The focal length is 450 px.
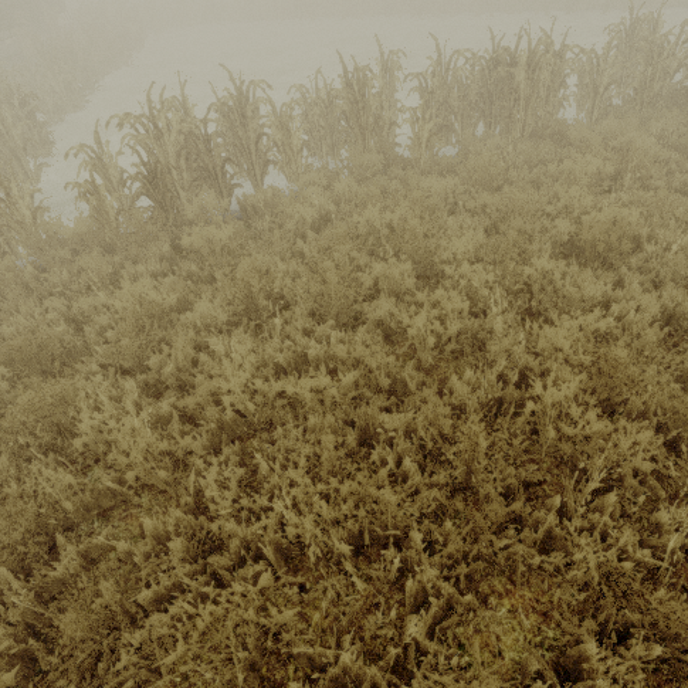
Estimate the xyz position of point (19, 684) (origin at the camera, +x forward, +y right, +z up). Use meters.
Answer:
(2.80, -1.82, -1.91)

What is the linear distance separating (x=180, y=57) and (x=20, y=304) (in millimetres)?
22856

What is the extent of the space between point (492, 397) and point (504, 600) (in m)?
1.48

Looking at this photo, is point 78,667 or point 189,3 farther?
point 189,3

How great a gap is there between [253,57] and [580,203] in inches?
829

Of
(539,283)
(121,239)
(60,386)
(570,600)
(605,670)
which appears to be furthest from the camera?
(121,239)

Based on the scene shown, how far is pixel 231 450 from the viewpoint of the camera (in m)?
3.74

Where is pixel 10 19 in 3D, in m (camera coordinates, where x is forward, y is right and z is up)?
(18.06, -12.88, 12.67)

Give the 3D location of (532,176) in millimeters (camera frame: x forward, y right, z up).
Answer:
(6860, 2997, 2653)

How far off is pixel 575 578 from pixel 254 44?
2804 centimetres

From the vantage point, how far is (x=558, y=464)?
3.48 metres

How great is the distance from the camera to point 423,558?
2789 millimetres

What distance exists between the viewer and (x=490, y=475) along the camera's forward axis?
3046mm

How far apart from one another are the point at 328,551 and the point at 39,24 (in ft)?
94.3

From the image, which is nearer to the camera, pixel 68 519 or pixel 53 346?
pixel 68 519

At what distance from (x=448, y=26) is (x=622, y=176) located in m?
21.5

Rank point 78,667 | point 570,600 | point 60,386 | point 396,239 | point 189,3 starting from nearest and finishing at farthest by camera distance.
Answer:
point 570,600 < point 78,667 < point 60,386 < point 396,239 < point 189,3

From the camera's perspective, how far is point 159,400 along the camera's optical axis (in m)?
4.47

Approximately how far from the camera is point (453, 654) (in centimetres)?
267

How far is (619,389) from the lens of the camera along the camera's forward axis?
137 inches

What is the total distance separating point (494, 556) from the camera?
2878 mm

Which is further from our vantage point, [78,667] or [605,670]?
[78,667]

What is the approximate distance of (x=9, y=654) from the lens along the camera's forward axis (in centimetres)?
284
